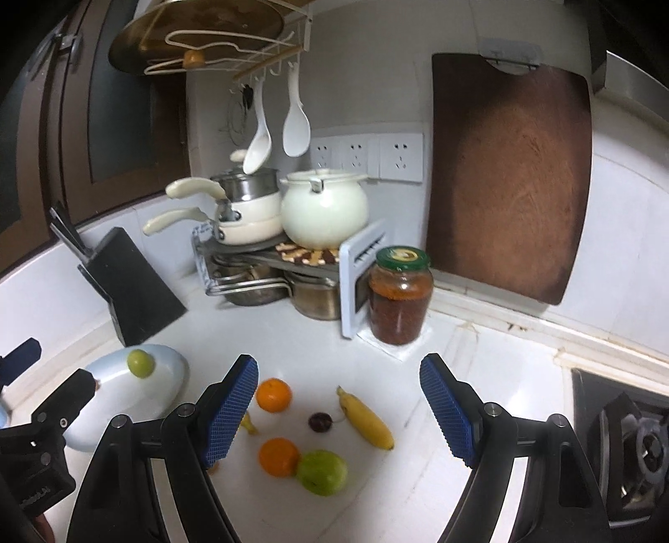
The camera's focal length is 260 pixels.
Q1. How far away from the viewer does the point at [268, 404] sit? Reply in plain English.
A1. The z-distance from the camera to the point at [268, 404] is 29.2 cm.

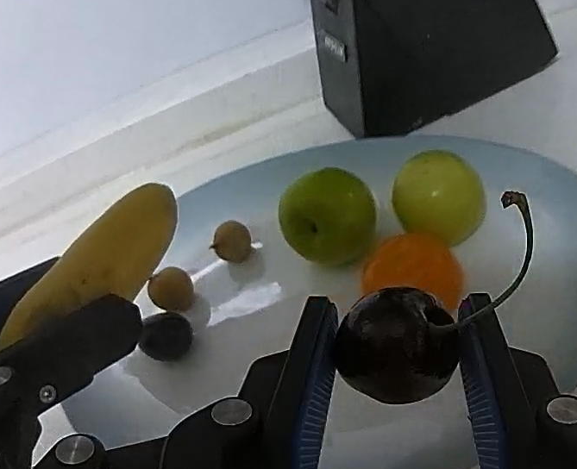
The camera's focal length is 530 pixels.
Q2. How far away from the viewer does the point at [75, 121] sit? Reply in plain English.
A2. The z-distance from the camera to the point at [75, 121] is 42.7 cm.

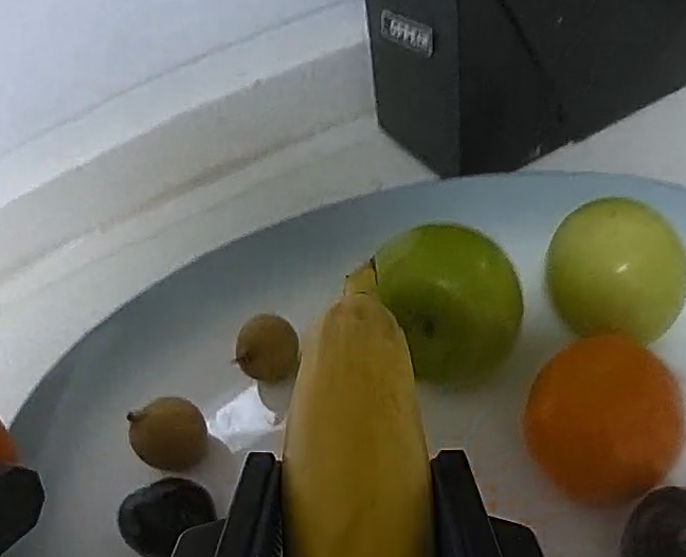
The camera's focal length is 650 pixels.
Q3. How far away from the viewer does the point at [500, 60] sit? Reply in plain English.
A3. The z-distance from the camera to the point at [500, 60] is 25.1 cm.

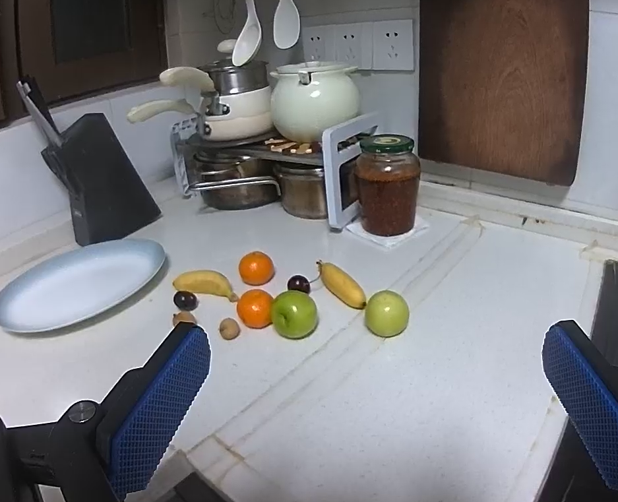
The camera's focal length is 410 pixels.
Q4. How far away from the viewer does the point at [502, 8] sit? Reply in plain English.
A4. The z-distance from the camera to the point at [502, 8] is 45.8 cm.

